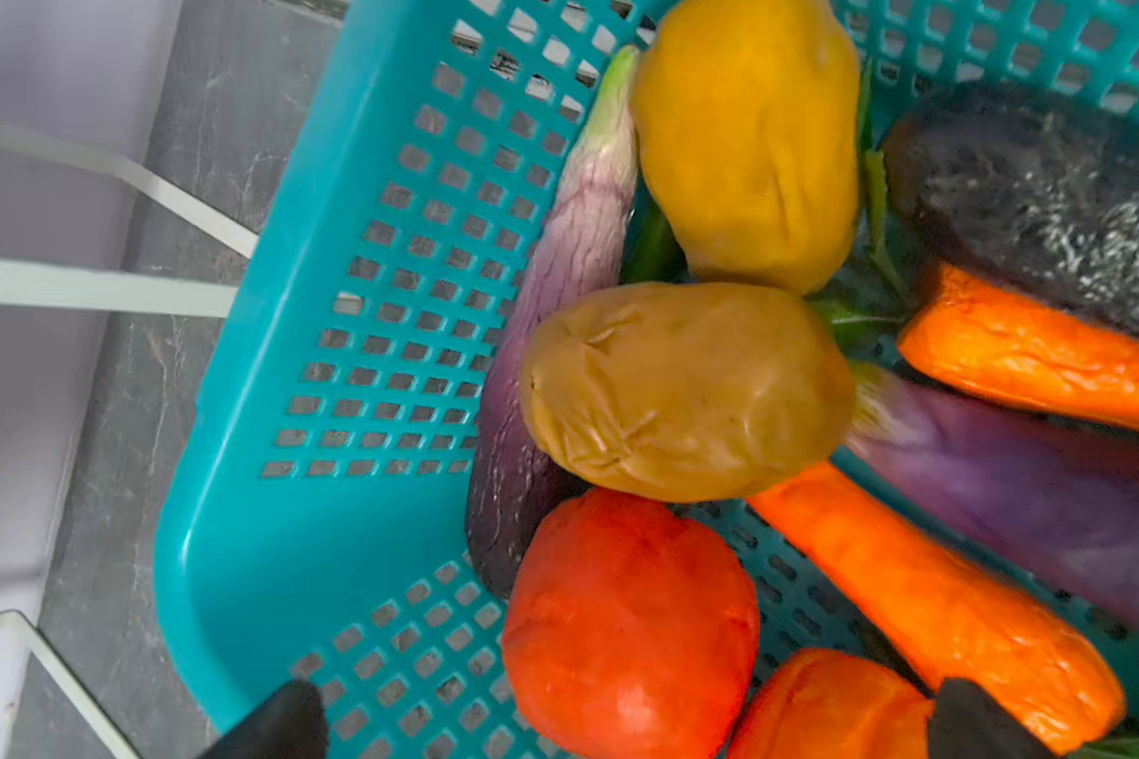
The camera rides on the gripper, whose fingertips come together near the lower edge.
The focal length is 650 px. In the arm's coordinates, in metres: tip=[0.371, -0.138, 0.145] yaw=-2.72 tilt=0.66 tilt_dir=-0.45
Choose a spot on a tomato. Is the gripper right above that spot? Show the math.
Tomato: at (628, 631)
Spot straight below the gripper: (776, 540)
Error right in the image ≈ -0.025 m
Error up in the image ≈ -0.013 m
Image right, in the arm's axes = (cos(yaw), sin(yaw)) = (cos(-2.72), sin(-2.72)) = (-0.912, -0.409)
Image up, in the arm's axes = (-sin(yaw), cos(yaw)) = (0.409, -0.912)
Move = error right · image right + error up · image up = -0.025 · (-0.912, -0.409) + (-0.013) · (0.409, -0.912) = (0.017, 0.022) m
Goal = tip + move = (0.371, -0.138) + (0.017, 0.022) = (0.388, -0.116) m
Distance to move = √(0.017² + 0.022²) = 0.028 m
Lined up (within 0.02 m)? 0.028 ≥ 0.02, so no
